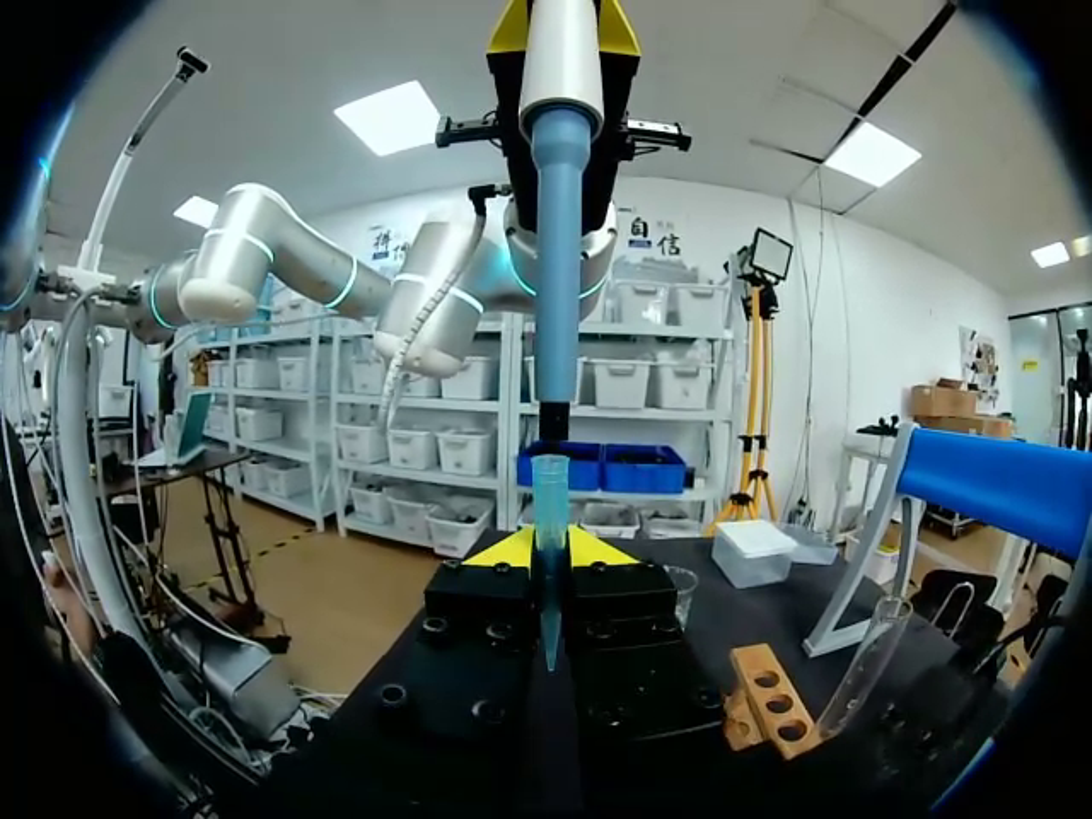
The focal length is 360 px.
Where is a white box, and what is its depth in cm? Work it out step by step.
Pixel: (468, 451)
Edge pixels: (465, 430), (465, 473)
Size in pixels = 473 - 430 = 43 px
Real size ≈ 24.1 cm
Distance from the camera = focal length × real size / size in pixels = 360 × 24.1 / 43 = 201.8 cm
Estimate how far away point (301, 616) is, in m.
1.093
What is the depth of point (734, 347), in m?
1.689
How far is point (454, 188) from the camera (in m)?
2.422
